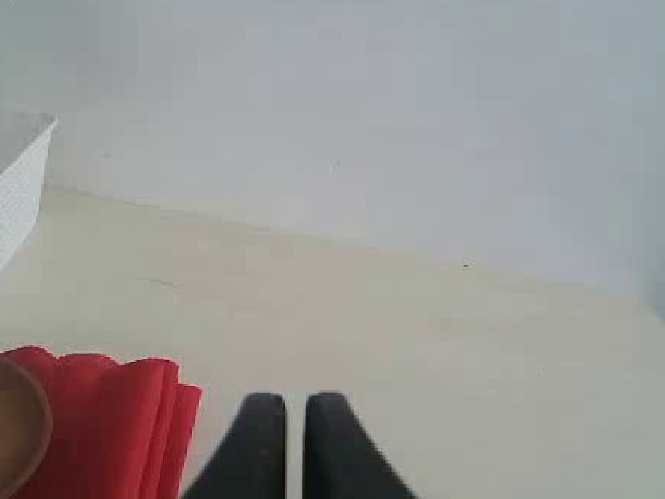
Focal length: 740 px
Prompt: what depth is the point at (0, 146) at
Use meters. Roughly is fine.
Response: around 0.60 meters

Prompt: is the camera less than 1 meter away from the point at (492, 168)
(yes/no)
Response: yes

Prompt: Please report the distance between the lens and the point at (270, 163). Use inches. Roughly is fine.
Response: around 27 inches

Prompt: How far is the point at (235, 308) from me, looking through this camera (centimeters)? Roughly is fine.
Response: around 56 centimeters

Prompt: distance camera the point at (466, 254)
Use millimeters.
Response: around 724 millimeters

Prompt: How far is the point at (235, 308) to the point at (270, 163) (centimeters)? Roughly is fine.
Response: around 17 centimeters

